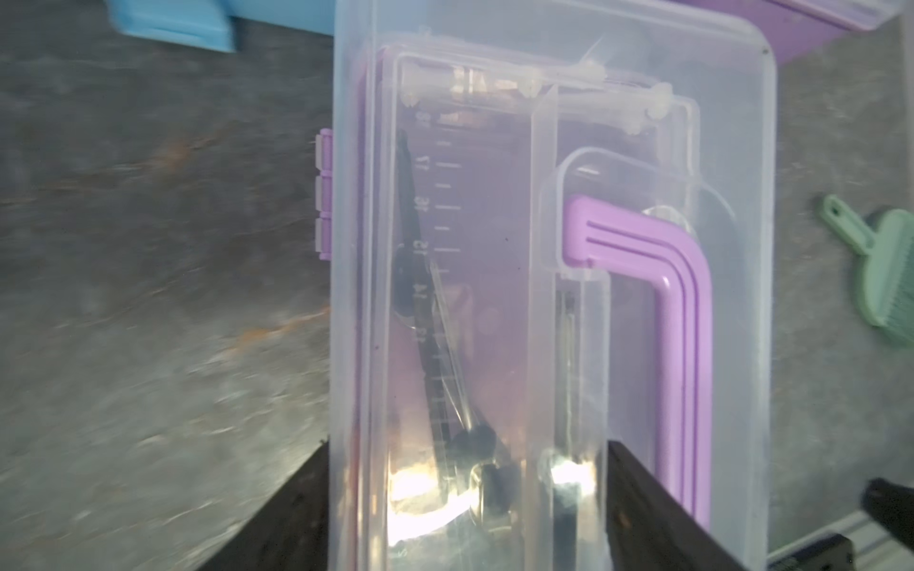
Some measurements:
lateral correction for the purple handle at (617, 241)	Right.
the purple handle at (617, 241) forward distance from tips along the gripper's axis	0.017 metres.
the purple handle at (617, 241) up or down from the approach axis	Up.
